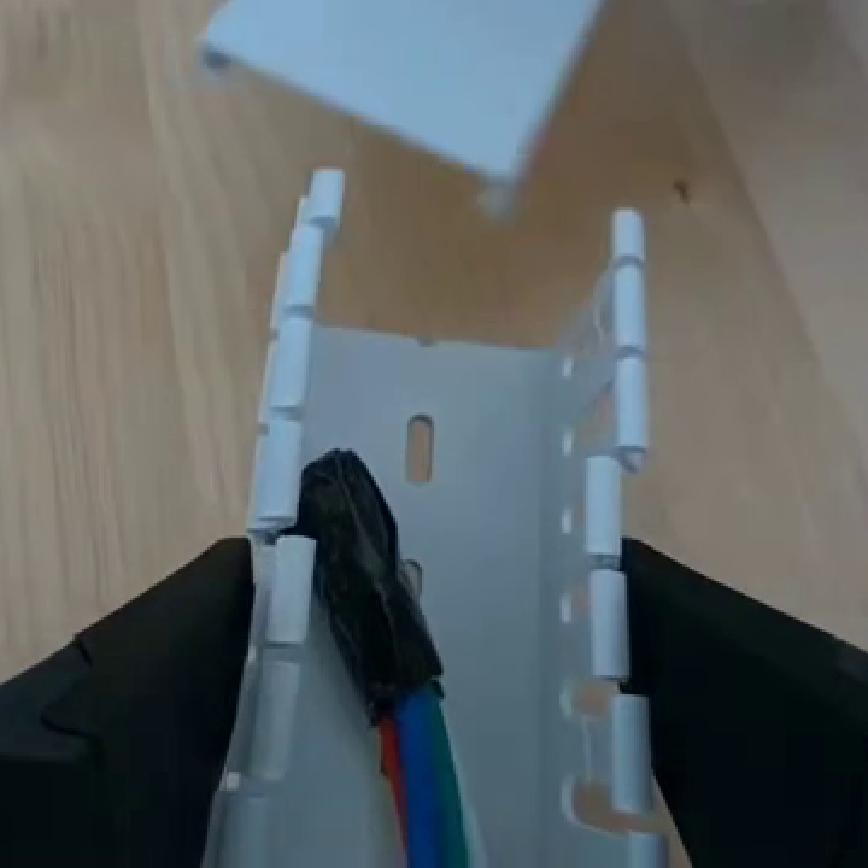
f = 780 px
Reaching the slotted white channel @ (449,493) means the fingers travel 0.003 metres right, 0.004 metres up and 0.021 metres forward.
